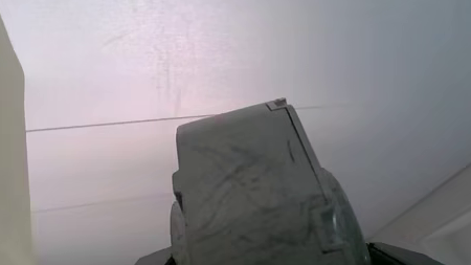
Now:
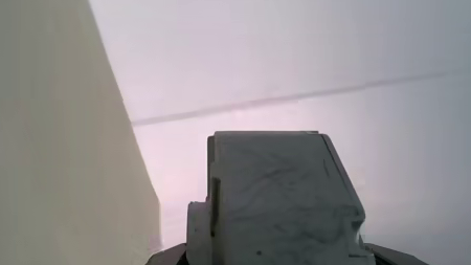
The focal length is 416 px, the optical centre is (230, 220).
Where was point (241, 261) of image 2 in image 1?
moved
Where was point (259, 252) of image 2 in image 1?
moved
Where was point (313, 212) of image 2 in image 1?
moved
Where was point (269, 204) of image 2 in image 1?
moved
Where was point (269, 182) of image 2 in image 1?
moved
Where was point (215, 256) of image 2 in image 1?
on the gripper
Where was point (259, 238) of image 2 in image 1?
moved
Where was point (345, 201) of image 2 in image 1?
on the gripper
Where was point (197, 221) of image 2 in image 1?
on the gripper
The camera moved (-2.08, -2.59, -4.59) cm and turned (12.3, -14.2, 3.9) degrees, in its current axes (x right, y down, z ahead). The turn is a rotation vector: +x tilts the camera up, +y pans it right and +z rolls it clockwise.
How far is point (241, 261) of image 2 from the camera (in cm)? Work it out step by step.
Same point in image 1: it moved, so can't triangulate
Estimated depth ≈ 7.6 cm
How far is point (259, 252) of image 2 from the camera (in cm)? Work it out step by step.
Same point in image 1: it moved, so can't triangulate
Estimated depth ≈ 7.8 cm
